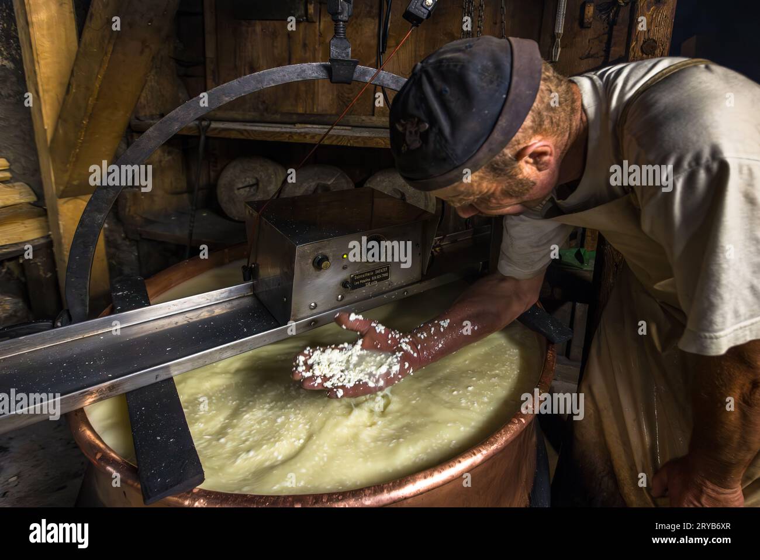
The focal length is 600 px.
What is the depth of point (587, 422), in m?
1.602
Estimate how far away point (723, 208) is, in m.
0.882
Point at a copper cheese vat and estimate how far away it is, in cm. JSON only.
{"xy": [428, 486], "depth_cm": 101.4}
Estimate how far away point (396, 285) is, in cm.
138.4
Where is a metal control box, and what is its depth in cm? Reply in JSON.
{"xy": [335, 248], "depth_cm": 121.7}
